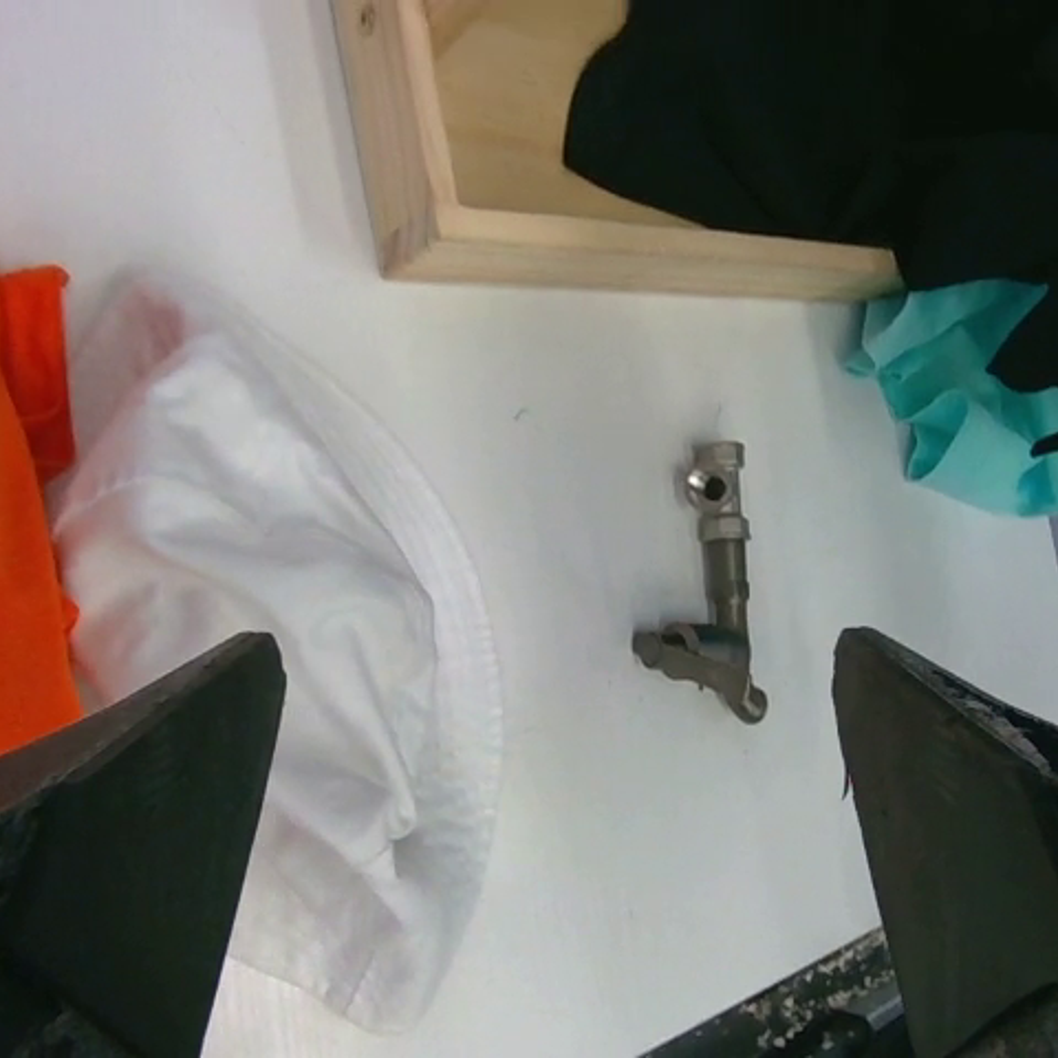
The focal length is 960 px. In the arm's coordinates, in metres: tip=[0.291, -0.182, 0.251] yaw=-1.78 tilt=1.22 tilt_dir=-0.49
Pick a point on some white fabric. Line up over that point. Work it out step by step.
White fabric: pixel (254, 519)
Going straight down, the gripper lands at: (164, 719)
Error right in the picture: about 0.005 m
Error up in the picture: about 0.059 m
Picture right, in the arm's axes = (cos(yaw), sin(yaw)) = (cos(-1.78), sin(-1.78)) = (-0.208, -0.978)
Picture up, in the arm's axes = (-sin(yaw), cos(yaw)) = (0.978, -0.208)
Move = error right * picture right + error up * picture up = 0.005 * (-0.208, -0.978) + 0.059 * (0.978, -0.208) = (0.057, -0.017) m
New position = tip + move = (0.291, -0.182) + (0.057, -0.017) = (0.348, -0.199) m
Distance to move = sqrt(0.057^2 + (-0.017)^2) = 0.059 m
Lined up before the move (within 0.02 m)? 0.059 >= 0.02, so no
